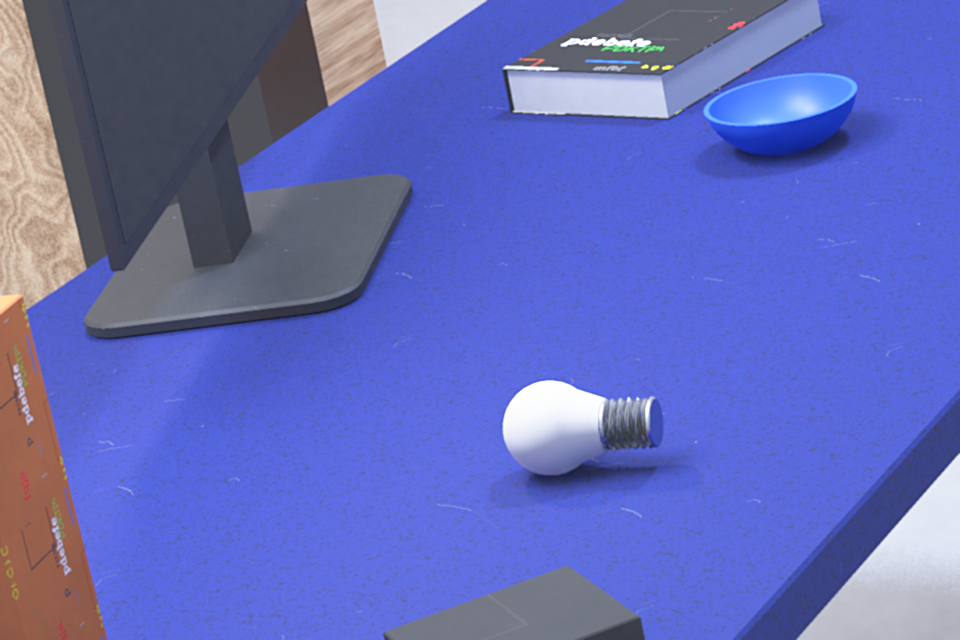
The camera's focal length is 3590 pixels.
the monitor near (177, 132) depth estimate (m) = 2.0
depth reading for the spot at (96, 509) (m) = 1.9
depth reading for the book near (655, 56) (m) = 2.3
the bowl near (782, 112) observed depth (m) = 2.2
the bulb near (576, 426) / the monitor near (177, 132) distance (m) = 0.4
which farther the spot at (217, 277) vs the bulb near (576, 426) = spot at (217, 277)
the spot at (104, 562) depth (from camera) (m) = 1.8
distance from the bowl near (782, 112) to the spot at (217, 277) (m) = 0.4
